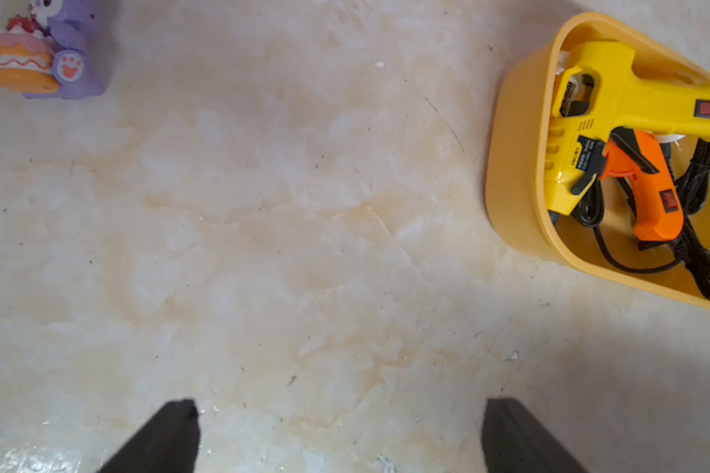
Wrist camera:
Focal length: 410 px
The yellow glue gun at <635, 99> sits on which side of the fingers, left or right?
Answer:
Right
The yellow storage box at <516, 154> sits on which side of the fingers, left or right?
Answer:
Right
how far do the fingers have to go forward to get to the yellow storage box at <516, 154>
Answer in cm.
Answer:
~18.5 cm
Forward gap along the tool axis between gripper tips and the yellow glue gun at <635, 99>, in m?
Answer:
~0.189 m
